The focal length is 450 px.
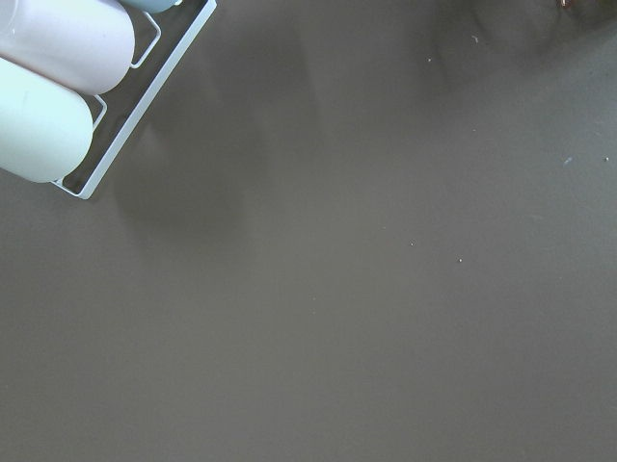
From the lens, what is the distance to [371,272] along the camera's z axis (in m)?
0.38

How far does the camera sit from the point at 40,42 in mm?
278

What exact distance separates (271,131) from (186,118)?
0.08m

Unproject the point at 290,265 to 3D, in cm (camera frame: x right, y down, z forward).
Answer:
(-1.6, 2.7, 38.8)

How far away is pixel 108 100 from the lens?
16.45 inches

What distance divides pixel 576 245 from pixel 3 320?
0.50 metres

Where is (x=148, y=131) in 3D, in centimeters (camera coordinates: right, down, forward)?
(-14.8, -9.5, 41.5)

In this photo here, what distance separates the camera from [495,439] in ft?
1.17

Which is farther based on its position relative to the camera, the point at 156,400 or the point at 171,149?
the point at 171,149

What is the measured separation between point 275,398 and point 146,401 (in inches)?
4.34

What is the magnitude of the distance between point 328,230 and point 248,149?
0.10m

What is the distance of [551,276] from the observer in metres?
0.37

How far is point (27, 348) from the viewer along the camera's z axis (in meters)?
0.39

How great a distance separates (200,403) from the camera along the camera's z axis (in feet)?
1.23

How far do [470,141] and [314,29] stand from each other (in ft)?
0.58

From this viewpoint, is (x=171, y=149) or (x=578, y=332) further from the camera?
(x=171, y=149)

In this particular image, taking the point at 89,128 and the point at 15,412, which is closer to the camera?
the point at 89,128

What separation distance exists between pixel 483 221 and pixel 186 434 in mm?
307

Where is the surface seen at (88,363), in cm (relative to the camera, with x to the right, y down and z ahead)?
(-19.1, 11.3, 38.8)

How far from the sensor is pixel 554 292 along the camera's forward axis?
0.37 m

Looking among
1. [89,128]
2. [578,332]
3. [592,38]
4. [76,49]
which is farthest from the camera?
[592,38]

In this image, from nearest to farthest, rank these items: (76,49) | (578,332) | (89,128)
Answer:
(76,49) → (89,128) → (578,332)

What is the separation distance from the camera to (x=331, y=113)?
0.41 meters
